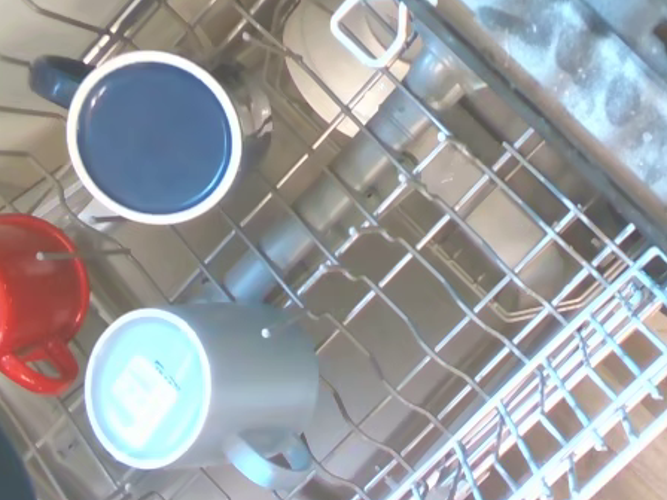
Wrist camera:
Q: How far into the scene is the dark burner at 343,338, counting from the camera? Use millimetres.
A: I can't spot any dark burner.
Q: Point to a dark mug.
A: 152,140
